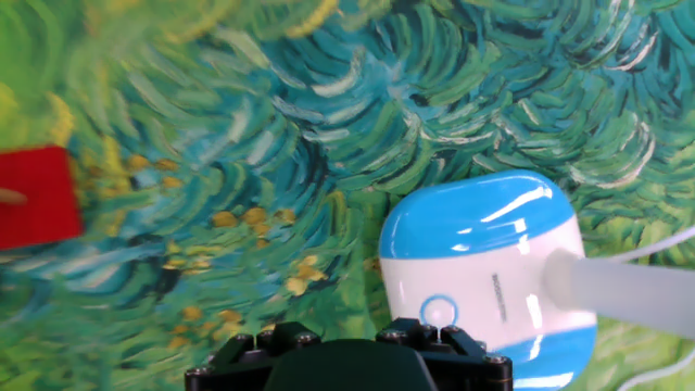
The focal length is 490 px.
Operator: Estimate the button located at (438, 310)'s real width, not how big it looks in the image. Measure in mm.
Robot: Close to 26 mm.
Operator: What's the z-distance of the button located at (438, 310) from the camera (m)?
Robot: That's 0.347 m.
